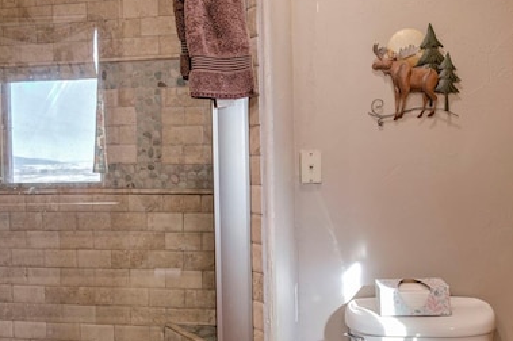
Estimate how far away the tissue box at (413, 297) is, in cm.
175.8
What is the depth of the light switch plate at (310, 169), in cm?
195.3
